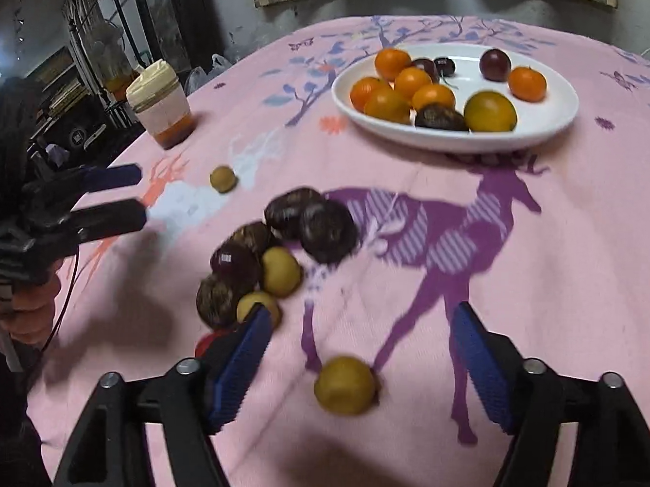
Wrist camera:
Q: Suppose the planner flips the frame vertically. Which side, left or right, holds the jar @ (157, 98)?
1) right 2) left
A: 2
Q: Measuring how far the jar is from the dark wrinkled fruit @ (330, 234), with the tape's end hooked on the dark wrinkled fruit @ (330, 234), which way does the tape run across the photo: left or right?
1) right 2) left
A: 2
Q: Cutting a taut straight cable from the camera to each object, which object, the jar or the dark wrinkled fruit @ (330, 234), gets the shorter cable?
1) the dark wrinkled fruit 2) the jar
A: 1
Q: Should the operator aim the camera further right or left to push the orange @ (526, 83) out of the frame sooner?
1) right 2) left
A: 2
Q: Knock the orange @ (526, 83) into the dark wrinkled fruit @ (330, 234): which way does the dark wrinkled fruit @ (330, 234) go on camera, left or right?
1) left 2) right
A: 1
